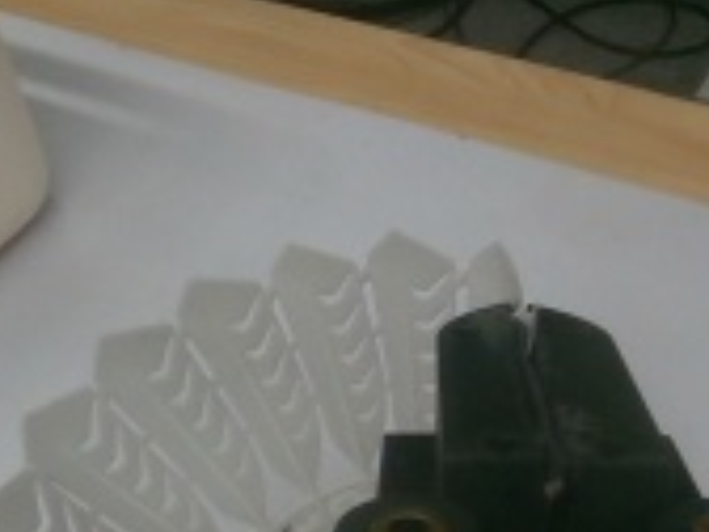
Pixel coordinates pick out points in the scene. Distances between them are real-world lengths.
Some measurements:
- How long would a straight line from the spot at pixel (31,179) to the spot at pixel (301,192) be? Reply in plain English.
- The estimated distance from the spot at pixel (301,192) to the spot at pixel (31,179) is 11.0 cm.
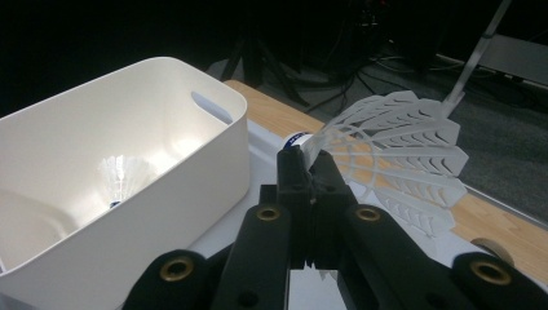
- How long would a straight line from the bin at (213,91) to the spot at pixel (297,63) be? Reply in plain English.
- The estimated distance from the spot at pixel (297,63) to the bin at (213,91) is 132.2 cm.
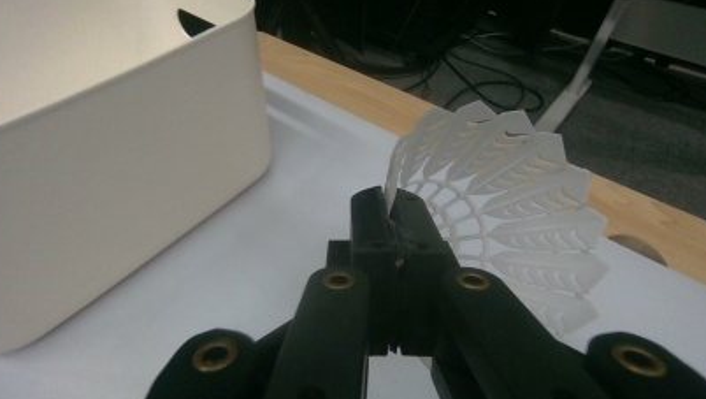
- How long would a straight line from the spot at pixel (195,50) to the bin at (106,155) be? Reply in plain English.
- The estimated distance from the bin at (106,155) to the spot at pixel (195,50) is 7.6 cm.
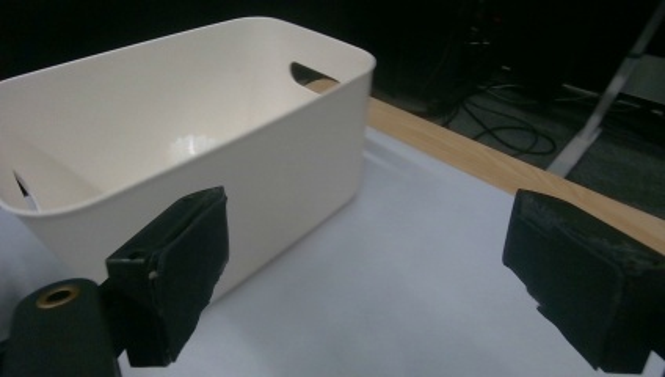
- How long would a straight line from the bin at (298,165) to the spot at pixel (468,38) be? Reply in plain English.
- The estimated distance from the spot at pixel (468,38) to the bin at (298,165) is 161.8 cm.
